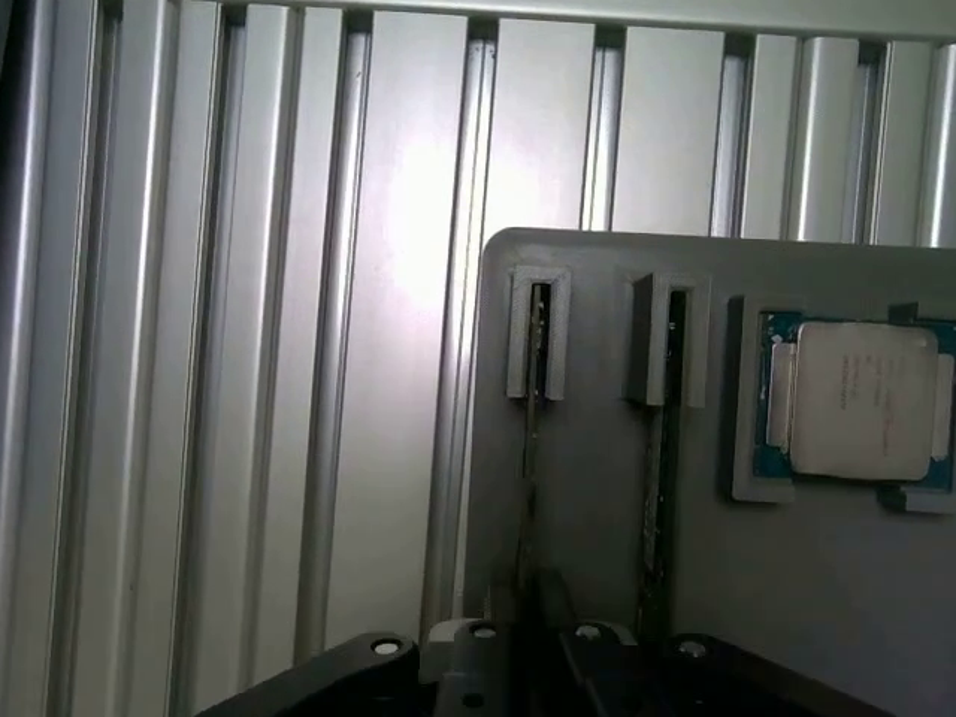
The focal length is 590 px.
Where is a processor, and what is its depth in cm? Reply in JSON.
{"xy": [864, 402], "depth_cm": 15.8}
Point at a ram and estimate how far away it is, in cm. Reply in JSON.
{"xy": [534, 405], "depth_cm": 15.7}
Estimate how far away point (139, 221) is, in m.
0.186
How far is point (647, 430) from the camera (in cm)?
17.4
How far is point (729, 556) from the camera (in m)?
0.172
